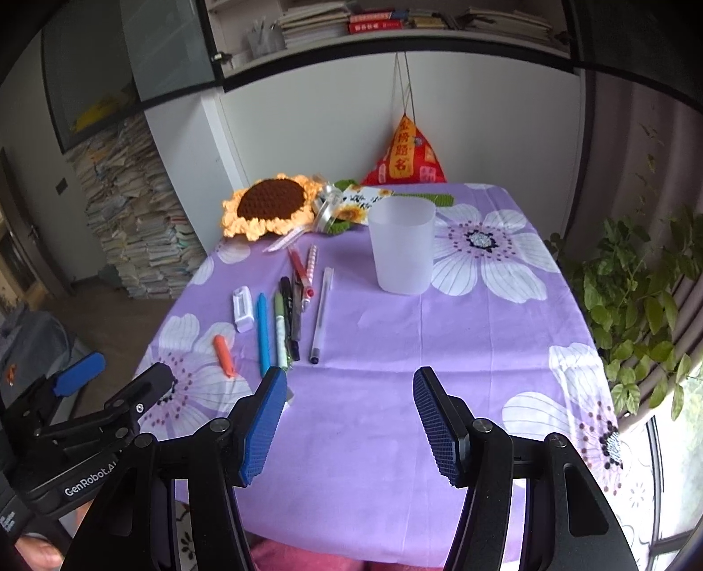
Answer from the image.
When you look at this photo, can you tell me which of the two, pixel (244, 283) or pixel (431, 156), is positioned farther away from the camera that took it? Pixel (431, 156)
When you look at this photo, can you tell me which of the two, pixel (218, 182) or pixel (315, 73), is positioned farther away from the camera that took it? Pixel (218, 182)
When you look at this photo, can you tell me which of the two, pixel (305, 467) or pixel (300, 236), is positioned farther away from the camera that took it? Pixel (300, 236)
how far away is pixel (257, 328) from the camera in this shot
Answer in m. Approx. 0.316 m
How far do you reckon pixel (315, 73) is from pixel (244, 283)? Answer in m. Approx. 0.572 m
